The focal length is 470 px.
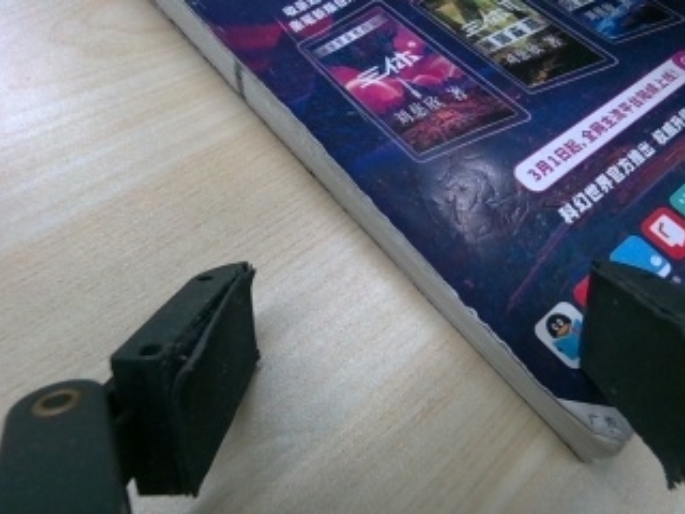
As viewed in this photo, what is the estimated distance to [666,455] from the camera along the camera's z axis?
0.06m

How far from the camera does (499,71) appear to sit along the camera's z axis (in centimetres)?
14.4

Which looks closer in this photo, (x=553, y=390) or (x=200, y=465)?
(x=200, y=465)

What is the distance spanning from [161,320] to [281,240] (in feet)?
0.18

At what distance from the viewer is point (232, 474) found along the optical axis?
9.5cm

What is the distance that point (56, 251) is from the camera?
0.12 m

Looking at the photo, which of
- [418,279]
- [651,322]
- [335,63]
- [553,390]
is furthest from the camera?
[335,63]

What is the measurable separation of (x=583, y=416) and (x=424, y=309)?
0.04 m

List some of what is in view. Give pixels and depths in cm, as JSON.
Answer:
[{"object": "pale wooden table", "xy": [88, 183], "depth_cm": 12.8}]

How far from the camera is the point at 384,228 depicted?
11.4cm

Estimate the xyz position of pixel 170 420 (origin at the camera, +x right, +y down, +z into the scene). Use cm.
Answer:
(-2.2, 2.1, 6.3)

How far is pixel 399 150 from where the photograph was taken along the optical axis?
4.89 inches

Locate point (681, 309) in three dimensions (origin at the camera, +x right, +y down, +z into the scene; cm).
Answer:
(5.0, 0.8, 6.4)

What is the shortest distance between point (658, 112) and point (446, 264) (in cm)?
9.4

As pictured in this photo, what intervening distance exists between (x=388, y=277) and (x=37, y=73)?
4.82 inches

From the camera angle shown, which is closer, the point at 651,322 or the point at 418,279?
the point at 651,322

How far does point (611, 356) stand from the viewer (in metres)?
0.08

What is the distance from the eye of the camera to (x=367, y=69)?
14.0cm
